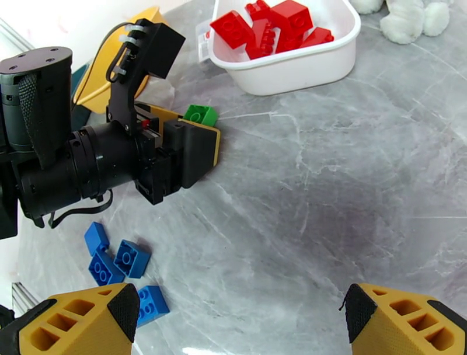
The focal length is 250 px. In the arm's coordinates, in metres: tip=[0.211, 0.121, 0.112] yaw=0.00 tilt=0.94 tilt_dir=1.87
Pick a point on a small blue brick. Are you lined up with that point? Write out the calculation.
Small blue brick: pixel (103, 269)
Going straight down, the gripper lands at: (293, 287)
Gap right in the image: about -0.216 m
Gap up in the image: about 0.008 m
Image right, in the arm's axes = (cos(yaw), sin(yaw)) = (cos(0.00), sin(0.00)) = (1.000, 0.000)
Image up, in the arm's axes = (-sin(yaw), cos(yaw)) = (0.000, 1.000)
Move = gap right * image right + gap up * image up = -0.216 * (1.000, 0.000) + 0.008 * (0.000, 1.000) = (-0.216, 0.008) m
Target = tip + move = (0.211, 0.121) + (-0.216, 0.008) = (-0.005, 0.129) m
Length of the move = sqrt((-0.216)^2 + 0.008^2) = 0.216 m
Lined up (within 0.02 m)? 0.216 >= 0.02, so no
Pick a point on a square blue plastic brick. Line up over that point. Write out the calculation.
Square blue plastic brick: pixel (132, 259)
Going straight down, the gripper lands at: (293, 287)
Gap right in the image: about -0.163 m
Gap up in the image: about 0.024 m
Image right, in the arm's axes = (cos(yaw), sin(yaw)) = (cos(0.00), sin(0.00)) = (1.000, 0.000)
Image up, in the arm's axes = (-sin(yaw), cos(yaw)) = (0.000, 1.000)
Move = gap right * image right + gap up * image up = -0.163 * (1.000, 0.000) + 0.024 * (0.000, 1.000) = (-0.163, 0.024) m
Target = tip + move = (0.211, 0.121) + (-0.163, 0.024) = (0.048, 0.145) m
Length of the move = sqrt((-0.163)^2 + 0.024^2) = 0.165 m
Lined up before the move (within 0.02 m)? 0.165 >= 0.02, so no
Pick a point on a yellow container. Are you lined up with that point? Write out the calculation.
Yellow container: pixel (94, 96)
Going straight down, the gripper lands at: (293, 287)
Gap right in the image: about -0.278 m
Gap up in the image: about 0.267 m
Image right, in the arm's axes = (cos(yaw), sin(yaw)) = (cos(0.00), sin(0.00)) = (1.000, 0.000)
Image up, in the arm's axes = (-sin(yaw), cos(yaw)) = (0.000, 1.000)
Move = gap right * image right + gap up * image up = -0.278 * (1.000, 0.000) + 0.267 * (0.000, 1.000) = (-0.278, 0.267) m
Target = tip + move = (0.211, 0.121) + (-0.278, 0.267) = (-0.067, 0.388) m
Length of the move = sqrt((-0.278)^2 + 0.267^2) = 0.385 m
Lined up (within 0.02 m)? 0.385 >= 0.02, so no
